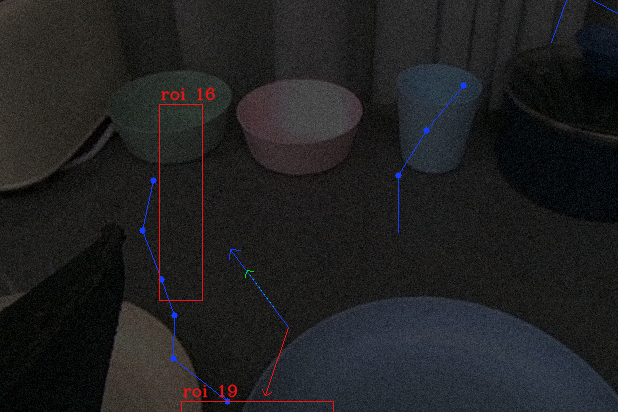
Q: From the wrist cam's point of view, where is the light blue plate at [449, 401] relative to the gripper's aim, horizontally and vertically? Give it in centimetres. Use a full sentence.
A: Depth aside, aligning with the light blue plate at [449, 401] needs a move of 6.4 centimeters right and 27.3 centimeters down.
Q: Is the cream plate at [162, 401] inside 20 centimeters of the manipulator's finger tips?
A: no
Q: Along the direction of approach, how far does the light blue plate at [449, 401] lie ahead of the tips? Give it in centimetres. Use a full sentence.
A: Along the tool axis, the light blue plate at [449, 401] sits beyond the tool tip by 16.8 centimeters.
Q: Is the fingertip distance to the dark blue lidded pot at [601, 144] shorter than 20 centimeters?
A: no
